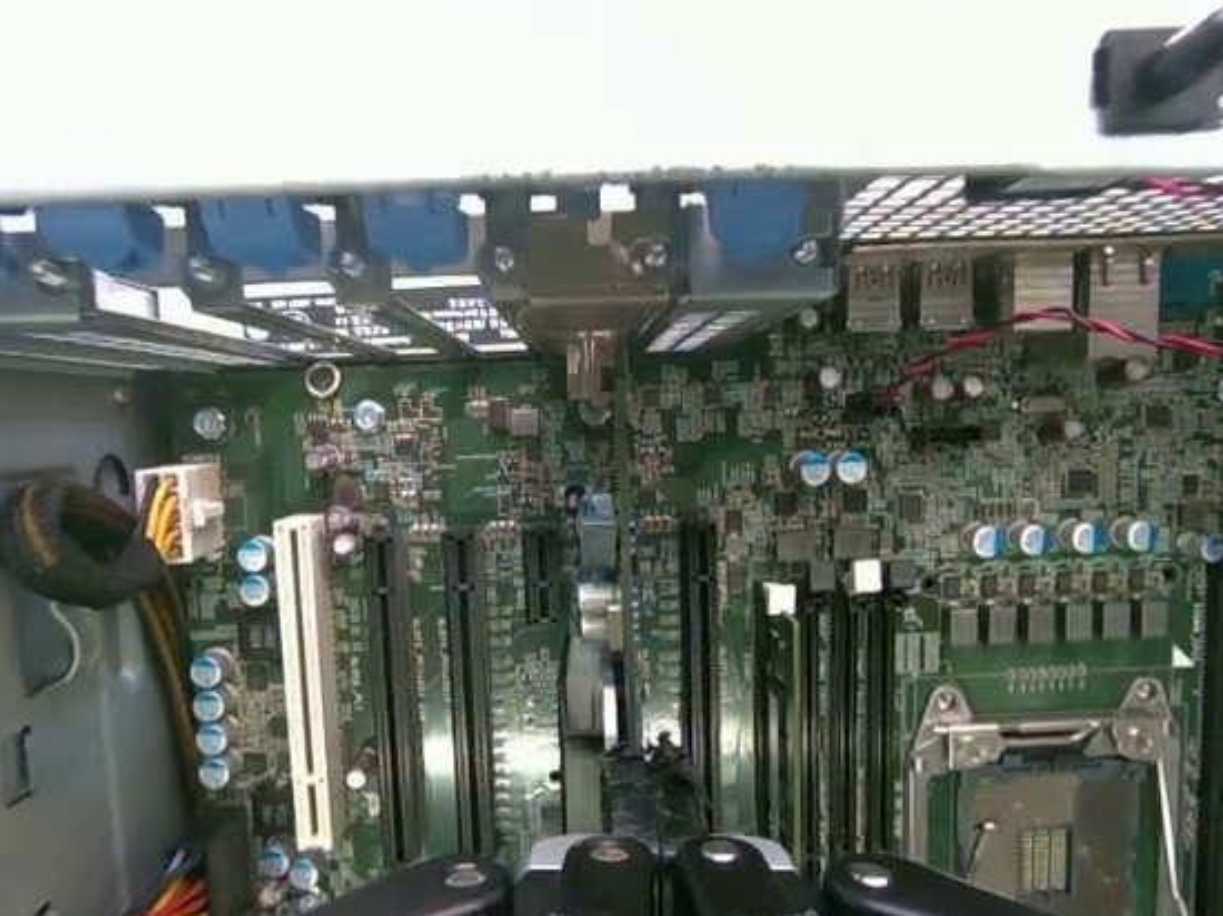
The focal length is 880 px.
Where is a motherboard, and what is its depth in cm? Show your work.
Position in the image: (897, 596)
Edges: (190, 587), (1203, 629)
Apparent span = √((1203 − 190)² + (629 − 587)²) = 1014 px
Physical span ≈ 27.4 cm
Distance from the camera = focal length × physical span ÷ apparent span = 880 × 27.4 ÷ 1014 = 23.8 cm
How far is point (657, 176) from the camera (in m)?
0.079
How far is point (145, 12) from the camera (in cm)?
7.5
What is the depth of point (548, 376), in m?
0.227
